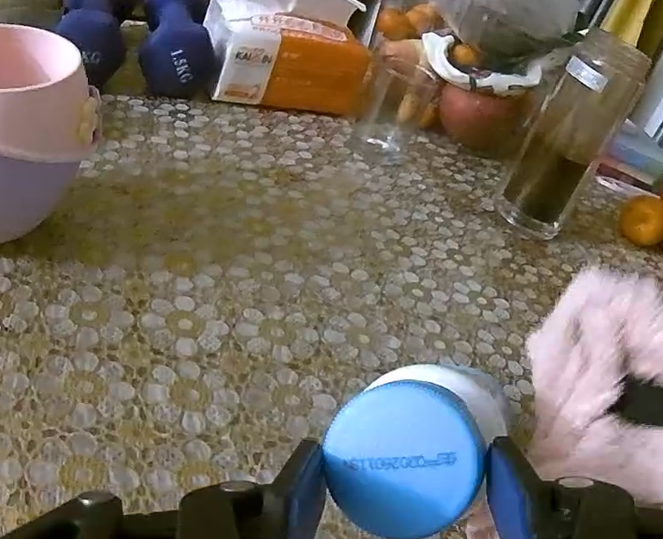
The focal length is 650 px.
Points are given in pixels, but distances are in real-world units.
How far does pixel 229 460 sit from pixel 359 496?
131 mm

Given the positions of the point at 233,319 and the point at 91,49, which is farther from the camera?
the point at 91,49

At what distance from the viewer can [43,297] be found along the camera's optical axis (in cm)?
30.1

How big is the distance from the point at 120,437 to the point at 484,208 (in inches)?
14.88

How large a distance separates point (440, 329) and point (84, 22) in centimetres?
34.2

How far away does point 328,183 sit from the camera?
47.9 cm

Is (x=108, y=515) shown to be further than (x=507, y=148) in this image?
No

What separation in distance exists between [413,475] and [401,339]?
0.22m

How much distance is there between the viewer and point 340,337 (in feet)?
1.15

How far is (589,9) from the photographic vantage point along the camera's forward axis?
5.103ft

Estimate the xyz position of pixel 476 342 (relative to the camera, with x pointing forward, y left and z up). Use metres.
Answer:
(0.386, -0.088, -0.045)

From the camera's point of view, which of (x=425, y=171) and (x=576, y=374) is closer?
(x=576, y=374)

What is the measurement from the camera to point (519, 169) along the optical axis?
51.4cm

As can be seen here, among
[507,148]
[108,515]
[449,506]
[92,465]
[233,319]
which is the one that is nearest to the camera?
[108,515]

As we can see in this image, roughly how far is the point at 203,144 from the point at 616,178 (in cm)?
47.5

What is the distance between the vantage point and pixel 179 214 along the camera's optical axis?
39.1 centimetres

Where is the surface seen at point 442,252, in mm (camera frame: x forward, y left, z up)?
(455, -79, 13)

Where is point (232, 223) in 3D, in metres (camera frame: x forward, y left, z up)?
(0.399, 0.062, 0.029)

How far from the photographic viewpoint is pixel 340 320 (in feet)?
1.18

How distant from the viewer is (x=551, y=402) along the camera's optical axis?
228 mm

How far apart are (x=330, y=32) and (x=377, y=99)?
8.3cm

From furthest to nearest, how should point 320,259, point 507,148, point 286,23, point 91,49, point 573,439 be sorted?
1. point 507,148
2. point 286,23
3. point 91,49
4. point 320,259
5. point 573,439

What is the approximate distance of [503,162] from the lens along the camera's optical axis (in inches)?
24.85
